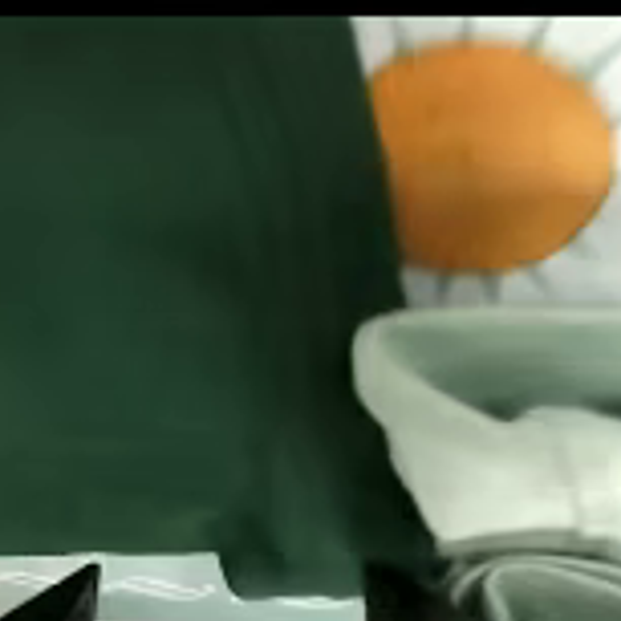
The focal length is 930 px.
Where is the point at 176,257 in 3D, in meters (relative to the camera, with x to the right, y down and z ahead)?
(-0.023, -0.009, 0.160)

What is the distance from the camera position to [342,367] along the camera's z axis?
170 mm

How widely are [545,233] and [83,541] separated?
0.135 meters

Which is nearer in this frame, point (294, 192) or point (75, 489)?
point (294, 192)

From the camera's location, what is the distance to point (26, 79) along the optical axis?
0.141 meters

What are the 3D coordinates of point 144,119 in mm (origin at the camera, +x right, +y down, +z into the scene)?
(-25, -29, 143)

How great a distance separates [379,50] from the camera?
0.433 ft

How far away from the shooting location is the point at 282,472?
186mm

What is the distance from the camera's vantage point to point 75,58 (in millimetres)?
138

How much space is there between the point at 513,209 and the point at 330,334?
3.9 centimetres

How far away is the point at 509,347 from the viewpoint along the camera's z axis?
5.86 inches

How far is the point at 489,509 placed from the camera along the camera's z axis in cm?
14.1

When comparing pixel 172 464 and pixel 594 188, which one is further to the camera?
pixel 172 464

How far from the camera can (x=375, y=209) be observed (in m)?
0.148

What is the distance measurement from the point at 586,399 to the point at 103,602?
15.9 centimetres

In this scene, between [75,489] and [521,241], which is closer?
[521,241]

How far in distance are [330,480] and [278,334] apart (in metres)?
0.032

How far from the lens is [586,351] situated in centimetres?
14.8

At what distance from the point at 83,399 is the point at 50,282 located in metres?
0.031

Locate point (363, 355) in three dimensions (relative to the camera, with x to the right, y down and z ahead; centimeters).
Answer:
(0.8, 0.7, 13.9)
